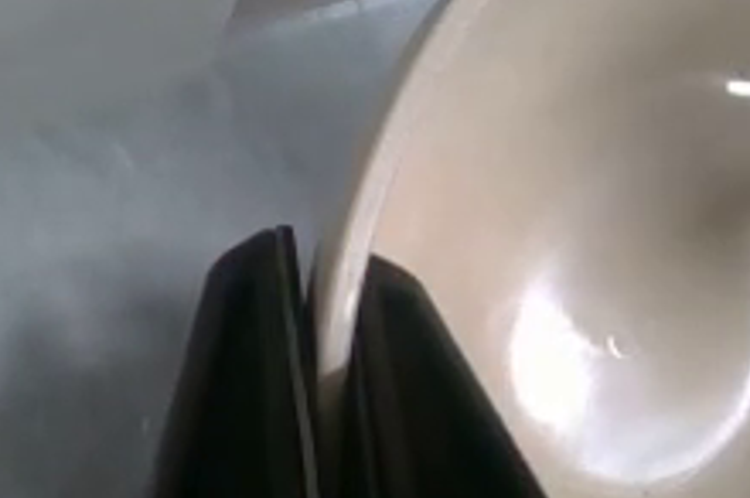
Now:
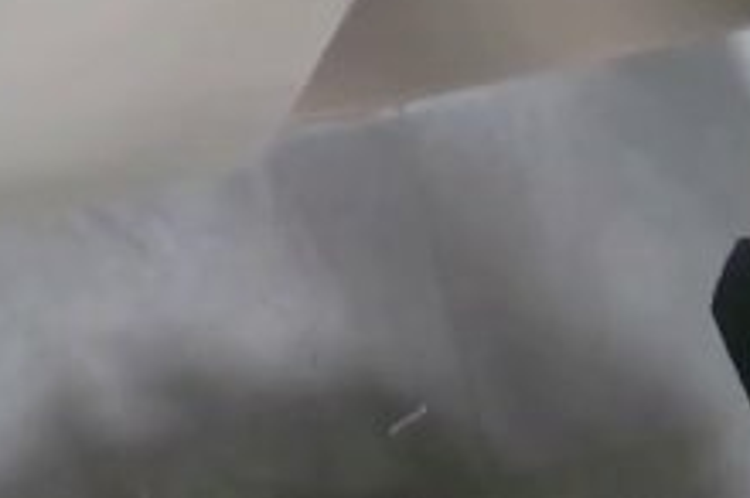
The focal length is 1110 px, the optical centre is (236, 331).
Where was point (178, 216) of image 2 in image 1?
[134, 132]
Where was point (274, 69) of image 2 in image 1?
out of view
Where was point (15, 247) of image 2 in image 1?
out of view
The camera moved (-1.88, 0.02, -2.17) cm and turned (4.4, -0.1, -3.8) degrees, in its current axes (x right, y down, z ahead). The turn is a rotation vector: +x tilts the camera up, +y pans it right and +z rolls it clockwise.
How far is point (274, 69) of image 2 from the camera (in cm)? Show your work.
In image 1: out of view, so can't triangulate
Depth by eye ≈ 46.3 cm
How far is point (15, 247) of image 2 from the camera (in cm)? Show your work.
In image 1: out of view, so can't triangulate
Depth by eye ≈ 72.1 cm
